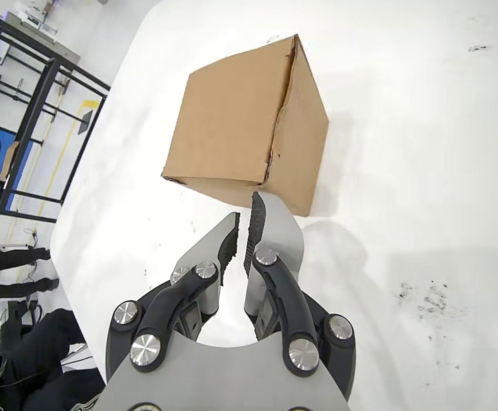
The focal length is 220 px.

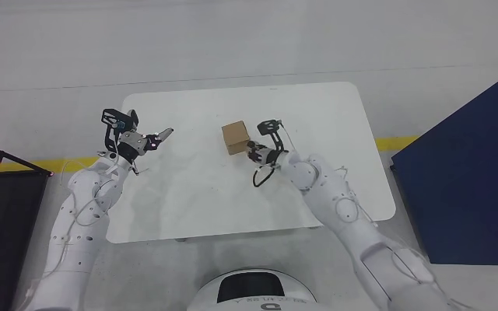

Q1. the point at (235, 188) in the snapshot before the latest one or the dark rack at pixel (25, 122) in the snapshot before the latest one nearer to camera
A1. The point at (235, 188) in the snapshot before the latest one is closest.

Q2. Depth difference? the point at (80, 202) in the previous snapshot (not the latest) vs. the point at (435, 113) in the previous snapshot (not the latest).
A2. Something like 0.262 m.

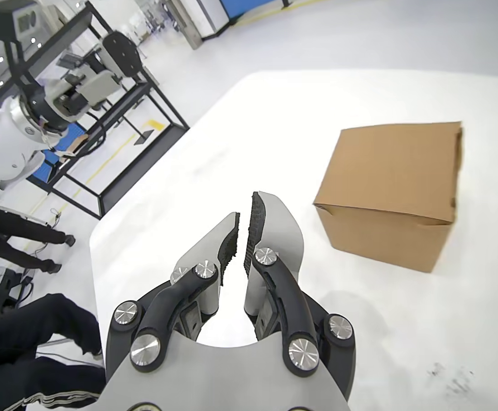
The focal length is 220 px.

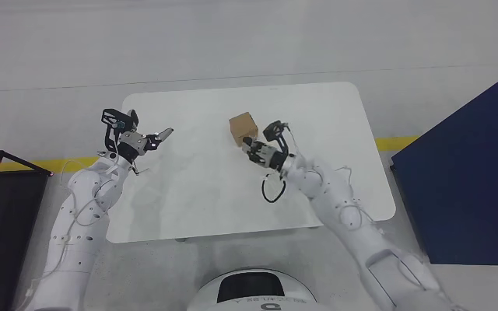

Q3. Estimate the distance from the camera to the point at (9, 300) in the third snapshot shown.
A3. Estimated at 1.659 m.

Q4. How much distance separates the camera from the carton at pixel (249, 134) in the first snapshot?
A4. Around 0.108 m.

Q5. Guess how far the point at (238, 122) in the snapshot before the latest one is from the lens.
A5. It's roughly 0.458 m from the lens.

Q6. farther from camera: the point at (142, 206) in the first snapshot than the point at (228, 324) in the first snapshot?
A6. yes

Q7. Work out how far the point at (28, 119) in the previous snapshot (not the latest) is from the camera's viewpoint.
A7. Around 0.247 m.

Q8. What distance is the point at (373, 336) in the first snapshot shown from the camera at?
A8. 0.133 m from the camera.

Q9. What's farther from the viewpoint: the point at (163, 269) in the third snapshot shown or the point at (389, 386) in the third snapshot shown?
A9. I'd go with the point at (163, 269) in the third snapshot shown.

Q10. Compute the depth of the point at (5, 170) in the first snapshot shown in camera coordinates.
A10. The camera is 0.962 m from the point at (5, 170) in the first snapshot shown.

